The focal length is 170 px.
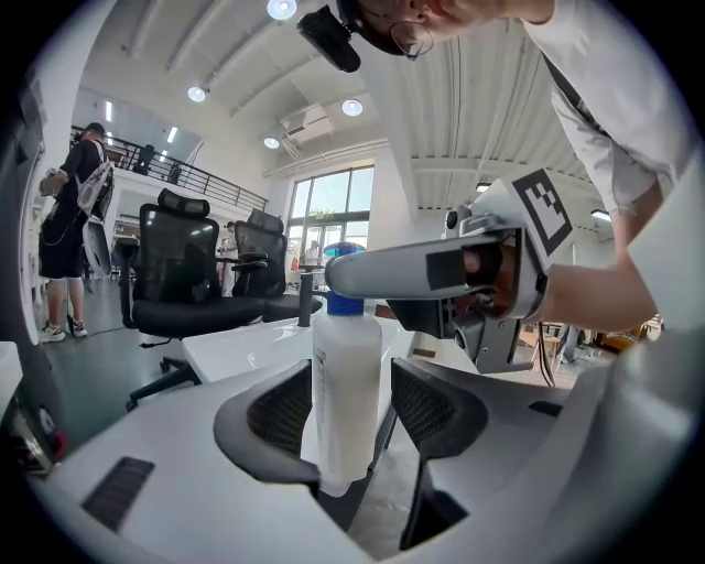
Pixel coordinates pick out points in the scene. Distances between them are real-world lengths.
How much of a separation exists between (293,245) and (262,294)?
4693 mm

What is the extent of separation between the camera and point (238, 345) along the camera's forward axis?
0.323 metres

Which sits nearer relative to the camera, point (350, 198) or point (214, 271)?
point (214, 271)

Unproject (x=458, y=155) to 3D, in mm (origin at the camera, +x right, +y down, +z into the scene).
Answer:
(1570, -1805, 1827)

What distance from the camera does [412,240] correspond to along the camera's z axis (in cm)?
401.6

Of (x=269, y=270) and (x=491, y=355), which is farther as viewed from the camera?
(x=269, y=270)

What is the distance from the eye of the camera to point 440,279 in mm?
82

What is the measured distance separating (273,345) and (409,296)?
15.17 inches

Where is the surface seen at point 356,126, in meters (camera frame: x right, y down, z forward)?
(0.177, -4.663, 3.965)

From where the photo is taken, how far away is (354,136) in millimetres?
4103

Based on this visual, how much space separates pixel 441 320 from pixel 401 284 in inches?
3.63

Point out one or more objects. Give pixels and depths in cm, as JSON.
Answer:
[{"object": "bottle", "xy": [347, 386], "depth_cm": 9.5}]

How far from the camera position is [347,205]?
4821 millimetres

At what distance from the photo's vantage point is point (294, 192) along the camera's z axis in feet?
18.171

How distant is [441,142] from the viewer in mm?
1725

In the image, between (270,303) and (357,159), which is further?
(357,159)

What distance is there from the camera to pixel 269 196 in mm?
5648

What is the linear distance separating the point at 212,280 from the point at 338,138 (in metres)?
5.686
